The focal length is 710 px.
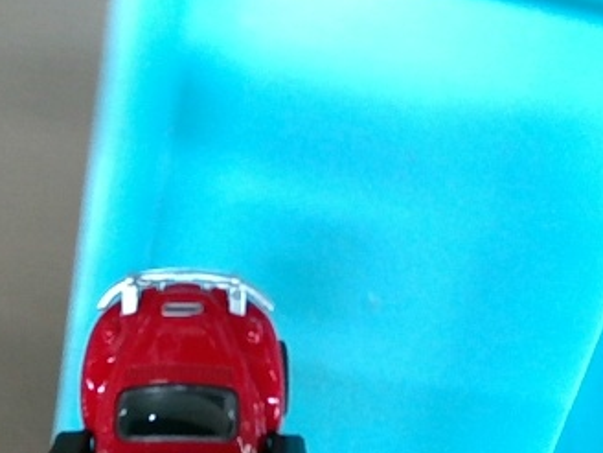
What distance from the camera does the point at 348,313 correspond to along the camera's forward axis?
348 mm

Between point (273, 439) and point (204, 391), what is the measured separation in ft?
0.07

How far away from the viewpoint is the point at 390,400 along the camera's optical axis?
364 millimetres

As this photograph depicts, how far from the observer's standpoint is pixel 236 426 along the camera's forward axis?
14.1cm

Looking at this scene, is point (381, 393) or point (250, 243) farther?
point (381, 393)

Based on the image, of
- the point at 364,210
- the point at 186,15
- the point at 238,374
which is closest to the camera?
the point at 238,374

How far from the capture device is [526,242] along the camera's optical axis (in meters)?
0.34

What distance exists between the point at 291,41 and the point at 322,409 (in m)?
0.18

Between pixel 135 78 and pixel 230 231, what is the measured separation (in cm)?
12.3

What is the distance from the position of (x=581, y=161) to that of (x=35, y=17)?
25.0cm

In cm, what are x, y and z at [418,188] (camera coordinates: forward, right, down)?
(33.1, 5.2, -1.7)

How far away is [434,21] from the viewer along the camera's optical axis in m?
0.31

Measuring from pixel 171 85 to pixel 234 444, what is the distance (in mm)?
202

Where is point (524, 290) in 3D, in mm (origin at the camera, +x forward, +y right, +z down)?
(349, 105, 30)

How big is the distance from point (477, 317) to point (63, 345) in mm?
202

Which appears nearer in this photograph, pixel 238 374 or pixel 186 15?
pixel 238 374

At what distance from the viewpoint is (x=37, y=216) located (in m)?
0.32

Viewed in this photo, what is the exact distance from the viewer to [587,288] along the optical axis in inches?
13.80

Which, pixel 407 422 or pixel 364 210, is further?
pixel 407 422

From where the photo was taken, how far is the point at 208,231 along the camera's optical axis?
0.33m

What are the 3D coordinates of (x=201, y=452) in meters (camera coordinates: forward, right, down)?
(0.139, -0.020, 0.044)

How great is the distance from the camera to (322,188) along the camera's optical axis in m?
0.33

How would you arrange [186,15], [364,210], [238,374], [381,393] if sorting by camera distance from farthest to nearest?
[381,393] > [364,210] > [186,15] > [238,374]
